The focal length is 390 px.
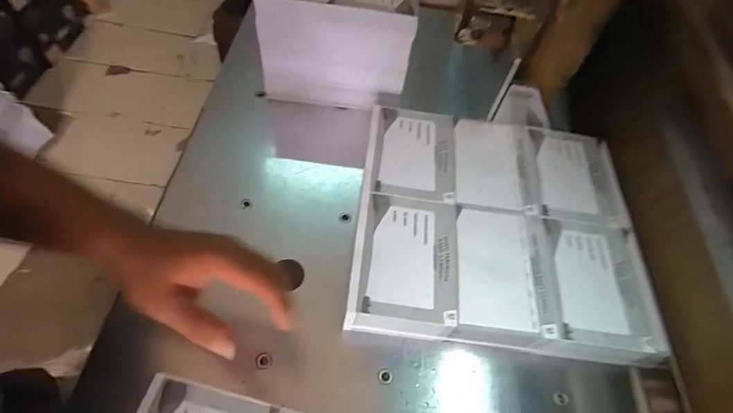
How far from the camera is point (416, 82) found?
2.491ft

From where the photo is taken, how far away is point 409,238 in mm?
464

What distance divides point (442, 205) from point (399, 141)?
11.2 cm

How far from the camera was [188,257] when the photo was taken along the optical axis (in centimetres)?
29.1

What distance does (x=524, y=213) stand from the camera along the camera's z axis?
0.497 metres

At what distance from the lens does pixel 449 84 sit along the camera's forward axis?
0.752m

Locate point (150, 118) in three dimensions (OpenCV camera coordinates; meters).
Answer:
(-0.927, -0.376, 1.681)

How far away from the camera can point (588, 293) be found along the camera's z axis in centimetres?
44.5

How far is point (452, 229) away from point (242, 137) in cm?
41.1

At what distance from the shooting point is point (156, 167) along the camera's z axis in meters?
1.656

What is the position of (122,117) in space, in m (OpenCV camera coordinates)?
(-1.061, -0.388, 1.705)

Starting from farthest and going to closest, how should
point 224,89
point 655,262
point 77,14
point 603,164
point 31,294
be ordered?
point 77,14
point 31,294
point 224,89
point 603,164
point 655,262

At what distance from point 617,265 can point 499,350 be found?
17.7 cm

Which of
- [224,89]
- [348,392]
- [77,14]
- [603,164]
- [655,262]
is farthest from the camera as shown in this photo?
[77,14]

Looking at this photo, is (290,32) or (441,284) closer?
(441,284)

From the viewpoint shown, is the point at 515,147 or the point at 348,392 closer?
the point at 348,392

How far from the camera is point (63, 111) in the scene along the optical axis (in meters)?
1.657

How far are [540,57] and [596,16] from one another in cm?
7.7

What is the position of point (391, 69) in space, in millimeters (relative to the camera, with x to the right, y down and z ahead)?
(36, -201, 576)

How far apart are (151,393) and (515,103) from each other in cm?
55.3

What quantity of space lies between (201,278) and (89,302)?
1368mm

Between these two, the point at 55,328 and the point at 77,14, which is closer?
the point at 55,328

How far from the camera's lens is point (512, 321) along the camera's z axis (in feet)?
1.366
